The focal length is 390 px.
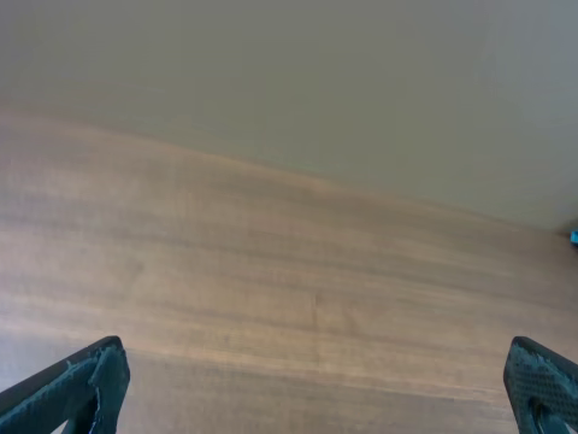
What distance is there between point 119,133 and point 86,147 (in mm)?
69

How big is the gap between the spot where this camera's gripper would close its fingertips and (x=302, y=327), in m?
0.26

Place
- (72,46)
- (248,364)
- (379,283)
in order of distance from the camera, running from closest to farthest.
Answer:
(248,364) < (379,283) < (72,46)

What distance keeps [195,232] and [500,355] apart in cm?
33.7

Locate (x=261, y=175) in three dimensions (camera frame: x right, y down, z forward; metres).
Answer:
(-0.039, -0.061, 0.586)

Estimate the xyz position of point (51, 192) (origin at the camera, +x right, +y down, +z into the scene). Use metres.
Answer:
(-0.248, -0.026, 0.428)

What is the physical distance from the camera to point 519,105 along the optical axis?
0.55 metres

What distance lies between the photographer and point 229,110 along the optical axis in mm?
566

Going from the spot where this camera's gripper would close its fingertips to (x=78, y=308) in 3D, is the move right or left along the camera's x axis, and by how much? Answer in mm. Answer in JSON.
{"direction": "left", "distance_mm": 166}

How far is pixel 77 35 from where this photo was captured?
51.7 cm

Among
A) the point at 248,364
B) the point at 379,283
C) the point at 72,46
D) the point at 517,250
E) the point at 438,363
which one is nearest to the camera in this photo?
the point at 248,364

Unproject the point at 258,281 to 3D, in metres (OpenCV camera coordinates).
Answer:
(-0.029, 0.062, 0.383)

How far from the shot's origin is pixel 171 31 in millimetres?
511

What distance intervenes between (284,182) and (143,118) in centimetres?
22.0

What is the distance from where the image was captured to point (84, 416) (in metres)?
0.09

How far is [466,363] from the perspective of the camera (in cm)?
35.0

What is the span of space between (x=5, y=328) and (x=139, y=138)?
0.36 metres

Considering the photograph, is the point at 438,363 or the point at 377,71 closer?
the point at 438,363

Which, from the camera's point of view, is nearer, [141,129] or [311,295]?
[311,295]

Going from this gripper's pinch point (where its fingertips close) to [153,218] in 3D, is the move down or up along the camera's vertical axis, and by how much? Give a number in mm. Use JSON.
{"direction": "up", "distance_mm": 32}

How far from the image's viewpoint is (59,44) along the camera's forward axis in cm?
52.3

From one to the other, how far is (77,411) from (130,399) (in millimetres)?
201

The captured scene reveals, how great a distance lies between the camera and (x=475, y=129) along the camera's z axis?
57.6 centimetres

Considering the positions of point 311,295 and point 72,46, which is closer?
point 311,295

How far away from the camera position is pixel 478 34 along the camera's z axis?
0.50m

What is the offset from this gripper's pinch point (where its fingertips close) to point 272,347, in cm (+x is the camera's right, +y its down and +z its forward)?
(-1.9, 7.2, 22.3)

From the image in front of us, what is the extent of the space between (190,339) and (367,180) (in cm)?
40.6
